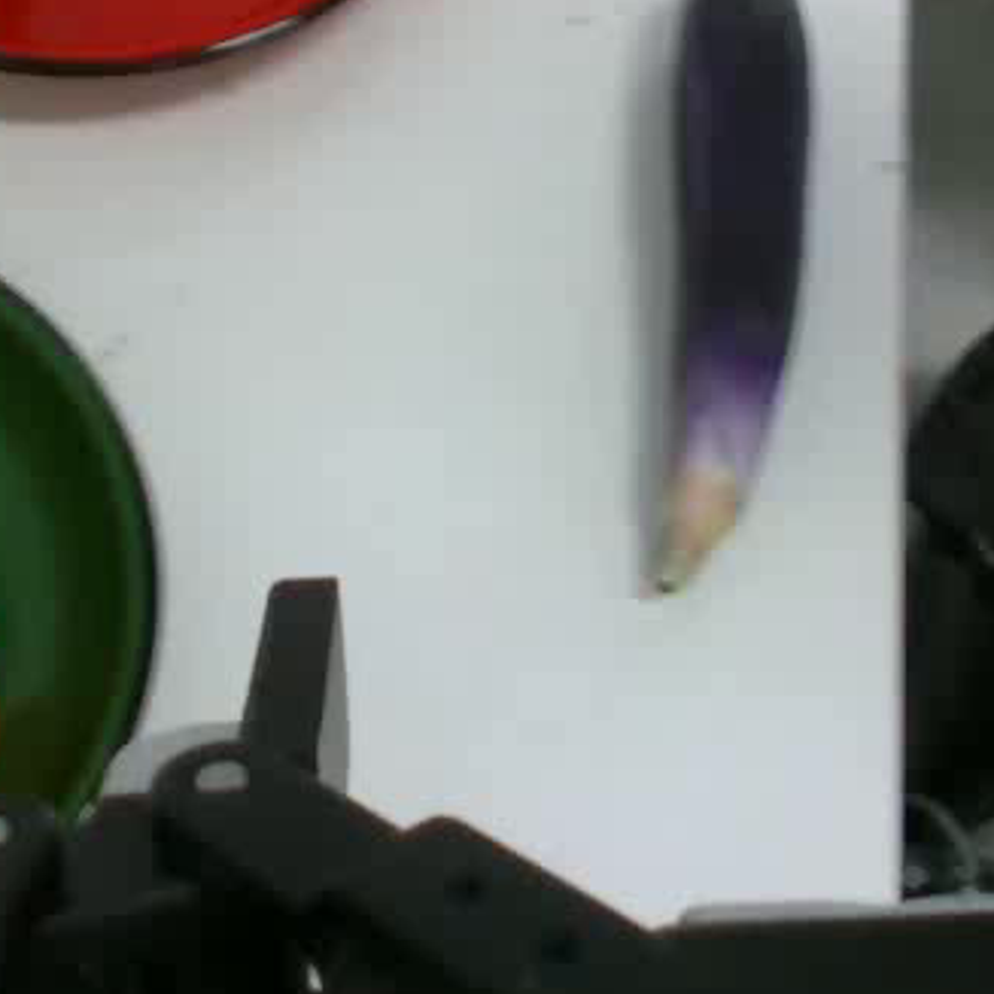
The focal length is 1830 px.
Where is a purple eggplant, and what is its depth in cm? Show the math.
Location: (743, 41)
Edges: (682, 269), (797, 274)
Size in pixels = sqrt((797 - 682)**2 + (274 - 269)**2) = 115 px
True size ~ 3.2 cm
Distance = focal length * true size / size in pixels = 1830 * 3.2 / 115 = 50.9 cm
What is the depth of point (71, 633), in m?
0.46
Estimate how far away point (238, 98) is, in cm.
54.9
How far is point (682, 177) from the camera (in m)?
0.53
